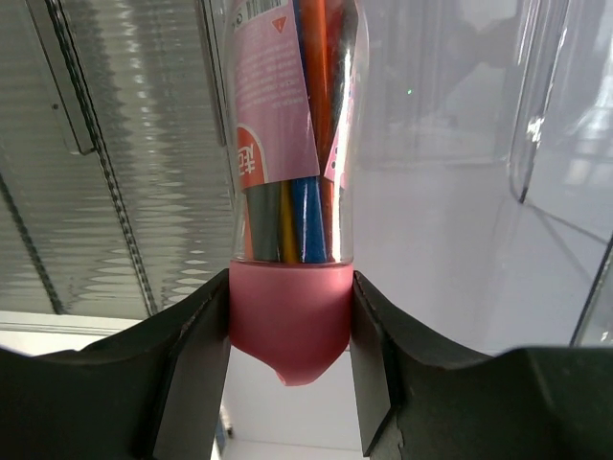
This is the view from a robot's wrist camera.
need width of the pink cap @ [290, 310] About 3.9 cm.
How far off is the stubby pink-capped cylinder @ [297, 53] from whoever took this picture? About 10.8 cm.
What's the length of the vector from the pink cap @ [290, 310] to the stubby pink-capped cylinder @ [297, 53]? About 7.5 cm.
